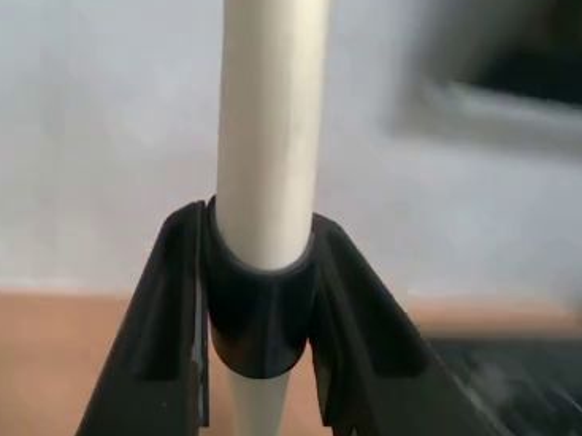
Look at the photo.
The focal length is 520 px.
Tell which is farther away: the spot at (0, 252) or the spot at (451, 340). spot at (451, 340)
which one is more distant the spot at (143, 202) or the spot at (547, 303) spot at (547, 303)
Looking at this photo, what's the depth of the spot at (29, 303) (mm)? Just the number. 651
